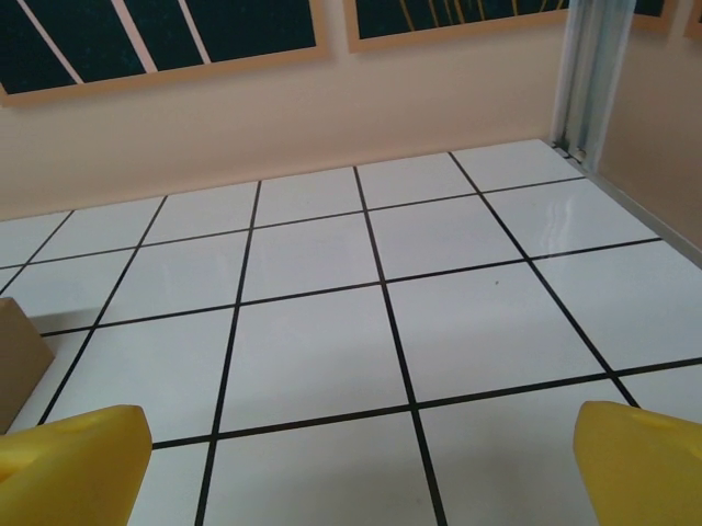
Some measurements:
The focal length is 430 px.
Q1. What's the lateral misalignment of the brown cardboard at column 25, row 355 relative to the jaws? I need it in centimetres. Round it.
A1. left by 19

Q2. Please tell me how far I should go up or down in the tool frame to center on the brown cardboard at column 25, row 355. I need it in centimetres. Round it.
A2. down by 9

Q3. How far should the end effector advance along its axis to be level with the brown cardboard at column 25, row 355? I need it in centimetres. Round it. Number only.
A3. 13

